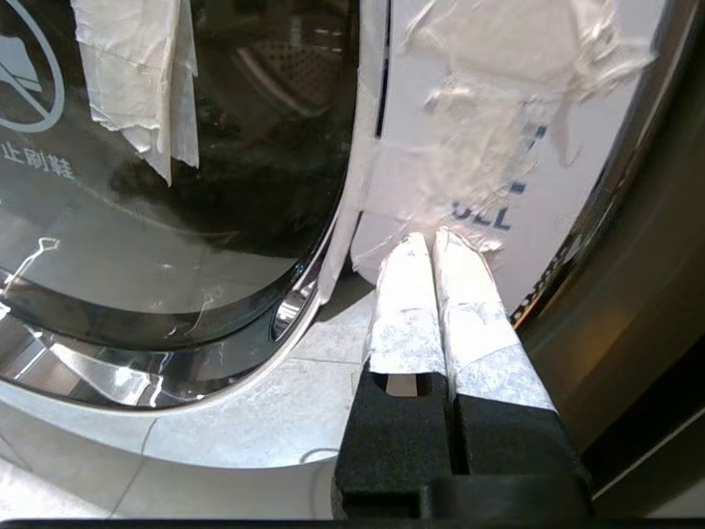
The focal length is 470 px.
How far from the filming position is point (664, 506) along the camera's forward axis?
213 millimetres

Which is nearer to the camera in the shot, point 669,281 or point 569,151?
point 569,151

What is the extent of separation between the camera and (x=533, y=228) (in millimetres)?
148

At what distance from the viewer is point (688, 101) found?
0.120 m

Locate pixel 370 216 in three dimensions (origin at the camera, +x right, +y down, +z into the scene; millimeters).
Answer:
(7, -16, 159)

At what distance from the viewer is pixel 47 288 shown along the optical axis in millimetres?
294

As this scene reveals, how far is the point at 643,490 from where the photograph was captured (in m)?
0.223

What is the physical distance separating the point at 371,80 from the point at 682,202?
10.5 cm

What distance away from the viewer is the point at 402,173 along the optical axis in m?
0.147

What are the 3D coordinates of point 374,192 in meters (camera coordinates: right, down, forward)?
(0.008, -0.024, 0.153)

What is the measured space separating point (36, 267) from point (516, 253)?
270 millimetres

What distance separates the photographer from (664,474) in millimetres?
211

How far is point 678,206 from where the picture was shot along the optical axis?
0.468 feet

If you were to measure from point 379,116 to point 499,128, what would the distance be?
1.37 inches

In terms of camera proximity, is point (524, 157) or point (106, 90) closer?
point (524, 157)

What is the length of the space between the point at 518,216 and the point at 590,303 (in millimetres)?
56

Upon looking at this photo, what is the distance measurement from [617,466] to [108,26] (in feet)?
0.972

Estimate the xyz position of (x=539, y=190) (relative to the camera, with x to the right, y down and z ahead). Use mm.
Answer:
(57, -23, 140)

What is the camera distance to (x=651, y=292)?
167 mm

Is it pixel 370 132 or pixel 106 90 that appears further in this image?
pixel 106 90

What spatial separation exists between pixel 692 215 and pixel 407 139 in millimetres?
97
